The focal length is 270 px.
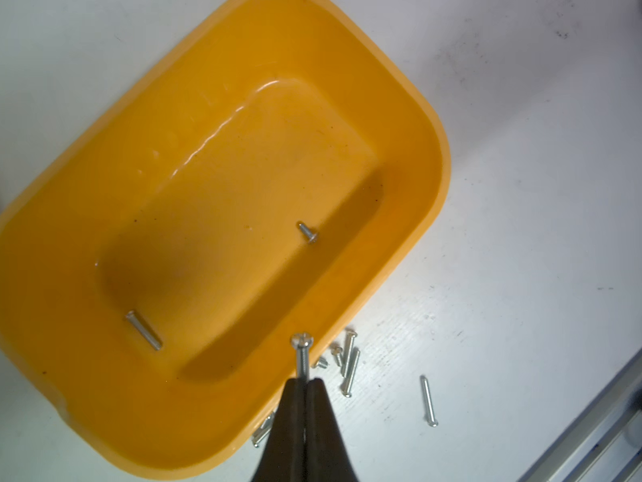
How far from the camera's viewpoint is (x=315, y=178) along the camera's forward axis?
21.3 centimetres

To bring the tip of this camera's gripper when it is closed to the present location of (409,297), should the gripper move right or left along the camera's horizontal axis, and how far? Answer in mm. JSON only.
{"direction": "right", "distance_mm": 74}

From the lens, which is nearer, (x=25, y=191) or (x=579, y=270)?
(x=25, y=191)

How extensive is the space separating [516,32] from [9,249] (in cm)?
39.7

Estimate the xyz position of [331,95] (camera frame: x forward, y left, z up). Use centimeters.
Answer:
(21.1, -0.7, 10.7)

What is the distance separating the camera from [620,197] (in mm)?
249

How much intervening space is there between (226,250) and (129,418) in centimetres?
10.8

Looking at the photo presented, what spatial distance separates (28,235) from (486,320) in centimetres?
31.7

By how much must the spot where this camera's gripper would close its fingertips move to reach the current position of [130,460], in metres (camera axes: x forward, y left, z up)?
(0.034, 0.090, -0.052)

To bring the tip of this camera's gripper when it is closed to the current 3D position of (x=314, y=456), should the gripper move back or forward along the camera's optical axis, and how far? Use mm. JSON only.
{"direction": "back", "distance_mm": 33}

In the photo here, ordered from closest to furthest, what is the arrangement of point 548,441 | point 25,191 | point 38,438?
point 25,191, point 38,438, point 548,441

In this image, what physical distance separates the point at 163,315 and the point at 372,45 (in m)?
0.22

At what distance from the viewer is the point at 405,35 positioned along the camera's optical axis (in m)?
0.23

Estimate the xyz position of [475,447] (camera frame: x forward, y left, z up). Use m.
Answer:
(0.223, -0.123, -0.154)

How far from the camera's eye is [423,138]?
179mm

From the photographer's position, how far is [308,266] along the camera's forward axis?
20.9cm

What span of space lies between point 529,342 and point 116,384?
0.30 metres

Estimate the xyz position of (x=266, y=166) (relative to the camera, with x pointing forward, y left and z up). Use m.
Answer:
(0.208, 0.043, 0.054)

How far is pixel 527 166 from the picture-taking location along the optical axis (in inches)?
9.43

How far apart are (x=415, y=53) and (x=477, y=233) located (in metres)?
0.15

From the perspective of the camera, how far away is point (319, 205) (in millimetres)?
212

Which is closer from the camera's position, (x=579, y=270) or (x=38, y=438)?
(x=38, y=438)

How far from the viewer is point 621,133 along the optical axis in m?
0.25

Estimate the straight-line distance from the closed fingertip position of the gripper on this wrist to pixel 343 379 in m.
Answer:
0.13

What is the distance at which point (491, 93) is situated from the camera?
0.784 feet

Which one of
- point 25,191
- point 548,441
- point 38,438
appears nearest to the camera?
point 25,191
